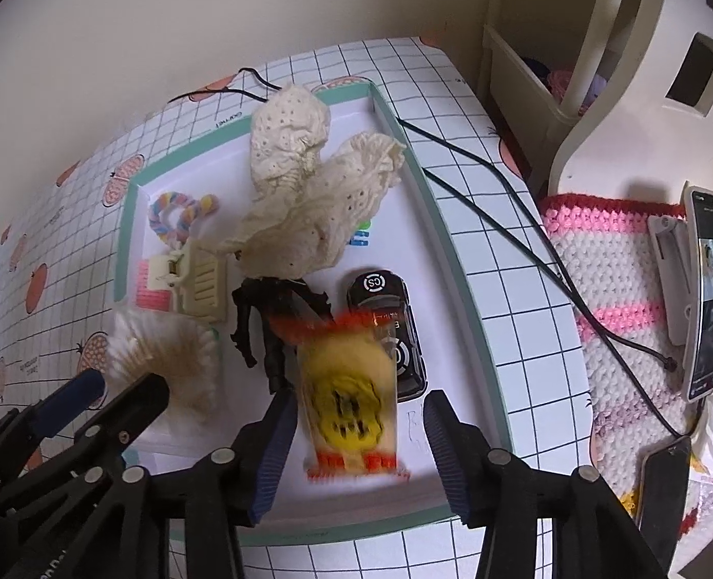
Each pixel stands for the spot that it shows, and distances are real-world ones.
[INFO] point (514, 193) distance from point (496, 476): 7.7 inches
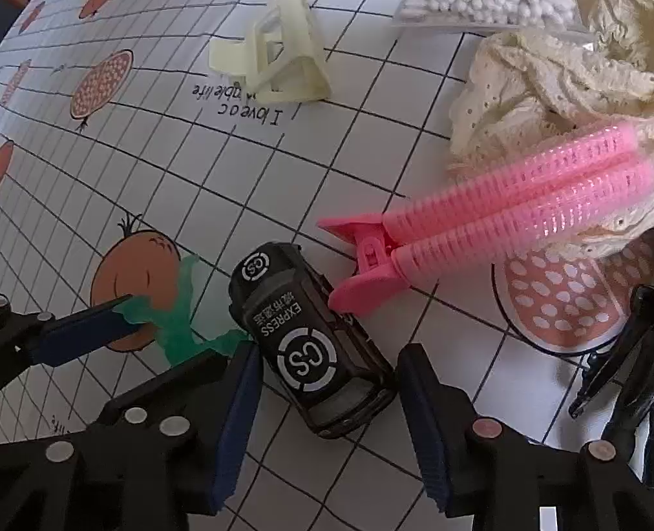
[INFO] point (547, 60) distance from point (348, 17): 4.4 inches
